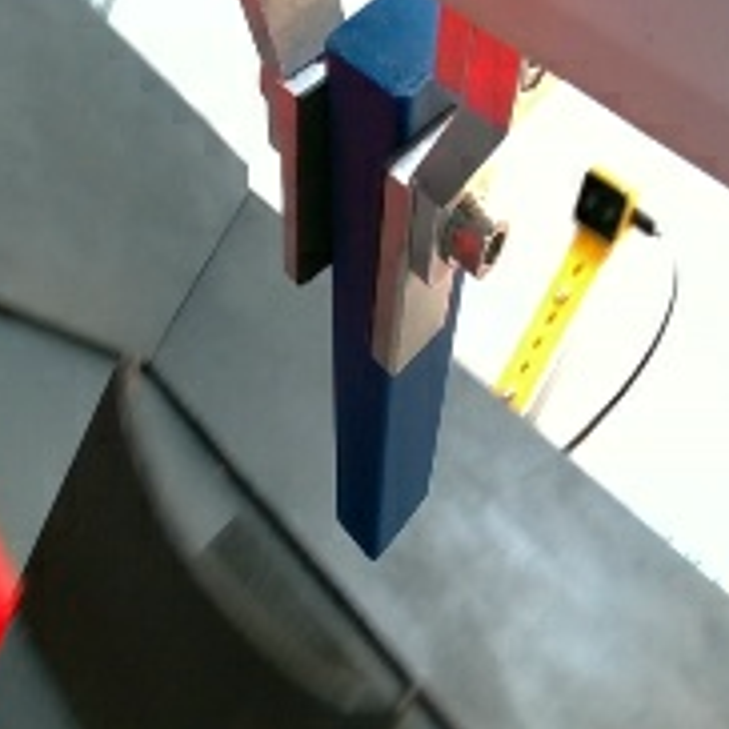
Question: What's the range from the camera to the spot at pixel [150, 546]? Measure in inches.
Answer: The camera is 7.0 in from the spot at pixel [150, 546].

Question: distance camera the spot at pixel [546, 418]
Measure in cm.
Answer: Around 59.9 cm.

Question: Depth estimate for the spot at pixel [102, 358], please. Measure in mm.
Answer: Depth: 455 mm.

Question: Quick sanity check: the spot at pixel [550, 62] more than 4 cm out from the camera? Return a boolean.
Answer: true

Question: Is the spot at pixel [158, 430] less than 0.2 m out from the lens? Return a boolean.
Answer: false

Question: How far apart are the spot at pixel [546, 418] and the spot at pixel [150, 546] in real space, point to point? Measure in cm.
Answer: My estimate is 48.2 cm.

